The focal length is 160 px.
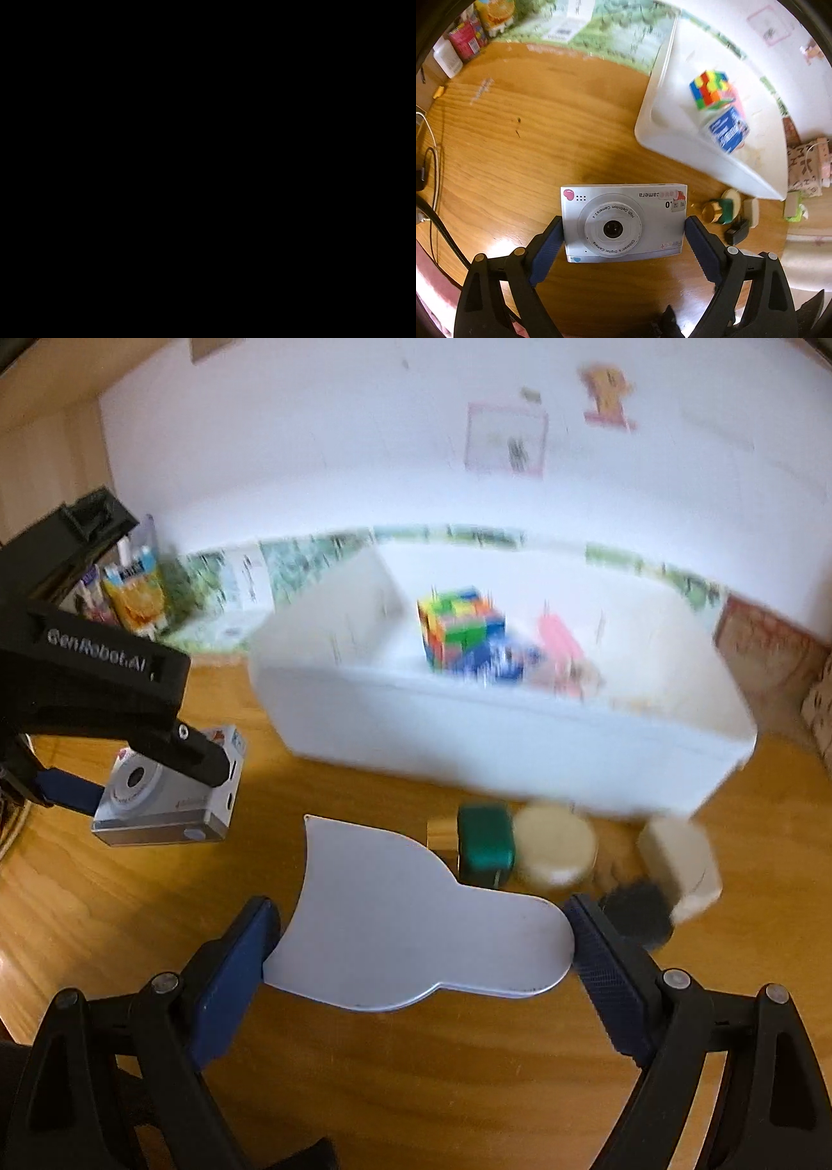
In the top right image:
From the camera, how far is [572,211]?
96mm

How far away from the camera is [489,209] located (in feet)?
0.46

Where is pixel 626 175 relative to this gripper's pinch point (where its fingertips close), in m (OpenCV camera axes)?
(0.003, -0.033, 0.064)

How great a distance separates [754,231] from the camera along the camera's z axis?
0.851ft

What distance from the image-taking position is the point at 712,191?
0.752ft

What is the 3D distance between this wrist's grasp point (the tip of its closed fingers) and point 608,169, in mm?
73

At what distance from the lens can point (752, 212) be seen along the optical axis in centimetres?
22.6

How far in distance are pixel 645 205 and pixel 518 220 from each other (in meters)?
0.15

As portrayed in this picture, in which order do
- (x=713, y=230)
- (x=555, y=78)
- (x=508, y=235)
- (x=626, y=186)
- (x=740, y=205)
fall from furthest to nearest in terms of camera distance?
1. (x=740, y=205)
2. (x=713, y=230)
3. (x=555, y=78)
4. (x=508, y=235)
5. (x=626, y=186)

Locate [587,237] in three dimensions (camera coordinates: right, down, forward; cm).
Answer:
(-2.3, 4.0, 9.3)

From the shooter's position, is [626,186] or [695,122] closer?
[626,186]

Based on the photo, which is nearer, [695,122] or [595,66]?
[595,66]

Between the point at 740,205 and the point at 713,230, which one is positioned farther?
the point at 740,205

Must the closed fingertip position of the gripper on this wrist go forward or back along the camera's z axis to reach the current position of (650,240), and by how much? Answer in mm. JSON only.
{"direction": "back", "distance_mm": 27}

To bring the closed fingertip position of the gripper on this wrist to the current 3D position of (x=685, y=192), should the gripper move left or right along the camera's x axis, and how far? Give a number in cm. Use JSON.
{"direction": "right", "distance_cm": 4.4}

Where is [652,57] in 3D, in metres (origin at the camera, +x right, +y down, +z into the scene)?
(0.052, -0.217, 0.238)

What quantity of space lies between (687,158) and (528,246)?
18.9cm

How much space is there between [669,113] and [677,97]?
0.04 meters

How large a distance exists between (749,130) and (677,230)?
233 millimetres

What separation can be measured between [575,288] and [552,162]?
16.0 cm

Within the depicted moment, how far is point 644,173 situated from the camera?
20.1cm

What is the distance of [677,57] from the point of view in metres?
0.25

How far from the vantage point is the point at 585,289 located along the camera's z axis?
159 mm

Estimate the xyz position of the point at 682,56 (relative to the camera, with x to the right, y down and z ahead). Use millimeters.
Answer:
(119, -241, 247)

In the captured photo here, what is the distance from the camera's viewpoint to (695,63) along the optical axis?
9.90 inches

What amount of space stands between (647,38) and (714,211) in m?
0.34

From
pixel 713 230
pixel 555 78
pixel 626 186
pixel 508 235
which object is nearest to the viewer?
pixel 626 186
